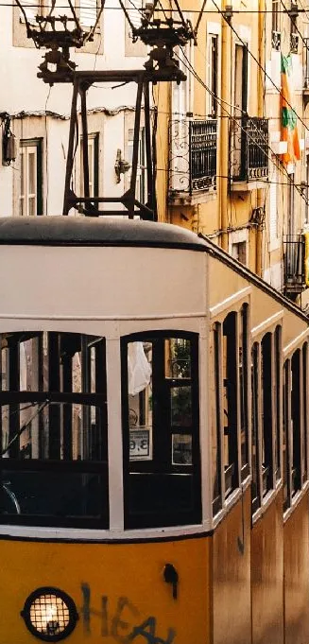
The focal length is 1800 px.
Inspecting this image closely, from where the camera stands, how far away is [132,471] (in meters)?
8.58

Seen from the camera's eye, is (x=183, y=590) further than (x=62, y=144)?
No

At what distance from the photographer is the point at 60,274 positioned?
28.4 ft

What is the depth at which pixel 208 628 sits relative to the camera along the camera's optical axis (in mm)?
8584

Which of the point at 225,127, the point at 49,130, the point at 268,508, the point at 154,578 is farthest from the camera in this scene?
the point at 225,127

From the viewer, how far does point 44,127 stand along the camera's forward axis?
1832 cm

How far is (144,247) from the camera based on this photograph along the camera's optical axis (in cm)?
867

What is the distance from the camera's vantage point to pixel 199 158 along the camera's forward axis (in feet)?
79.1

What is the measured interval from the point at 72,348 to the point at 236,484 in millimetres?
1465

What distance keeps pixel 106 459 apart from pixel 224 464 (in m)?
0.82

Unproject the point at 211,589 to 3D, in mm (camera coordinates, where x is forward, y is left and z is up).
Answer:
(8613, -272, -1281)

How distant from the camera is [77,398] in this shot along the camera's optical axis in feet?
28.1

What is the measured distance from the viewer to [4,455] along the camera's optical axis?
8.67 meters

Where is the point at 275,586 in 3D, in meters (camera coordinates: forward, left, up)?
(11.52, -0.78, -1.70)

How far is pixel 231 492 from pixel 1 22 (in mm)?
8419

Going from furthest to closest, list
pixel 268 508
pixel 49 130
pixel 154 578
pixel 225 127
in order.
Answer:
pixel 225 127 → pixel 49 130 → pixel 268 508 → pixel 154 578

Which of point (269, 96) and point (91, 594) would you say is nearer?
point (91, 594)

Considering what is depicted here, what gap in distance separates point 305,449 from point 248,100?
16.3 metres

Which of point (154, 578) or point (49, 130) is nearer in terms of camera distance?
point (154, 578)

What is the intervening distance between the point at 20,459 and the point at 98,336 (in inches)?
27.6

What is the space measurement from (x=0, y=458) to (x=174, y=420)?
0.86 metres

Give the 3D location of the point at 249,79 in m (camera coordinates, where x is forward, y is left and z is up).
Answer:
(28.80, -1.53, 3.89)

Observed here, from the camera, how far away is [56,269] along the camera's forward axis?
866 centimetres
